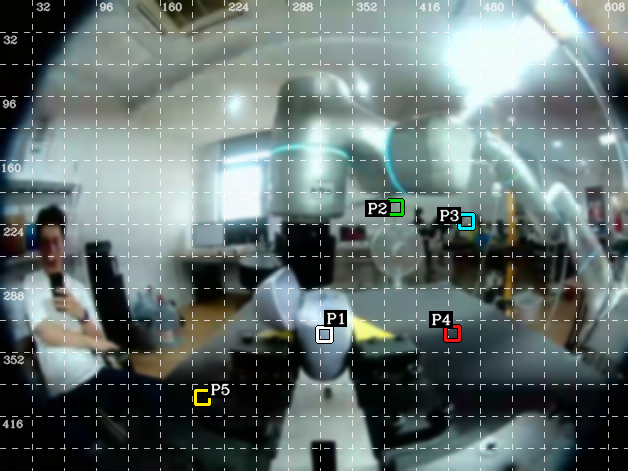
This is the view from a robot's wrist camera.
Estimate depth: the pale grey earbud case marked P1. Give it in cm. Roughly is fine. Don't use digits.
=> nine centimetres
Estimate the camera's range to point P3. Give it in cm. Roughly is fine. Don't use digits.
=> two hundred fifty-one centimetres
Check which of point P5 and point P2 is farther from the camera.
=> point P2
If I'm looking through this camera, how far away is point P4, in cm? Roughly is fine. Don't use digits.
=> thirty-two centimetres
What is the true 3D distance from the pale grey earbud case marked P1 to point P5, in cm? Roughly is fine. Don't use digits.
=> twenty-six centimetres
